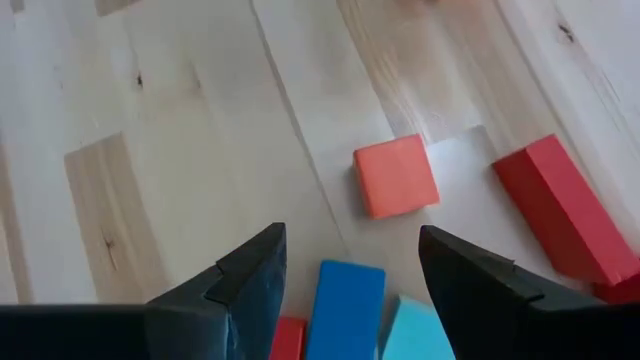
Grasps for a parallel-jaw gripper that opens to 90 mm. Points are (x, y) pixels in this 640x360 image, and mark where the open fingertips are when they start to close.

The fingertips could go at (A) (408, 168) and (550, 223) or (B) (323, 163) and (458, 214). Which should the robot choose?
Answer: B

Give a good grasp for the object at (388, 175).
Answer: [[337, 196], [444, 169]]

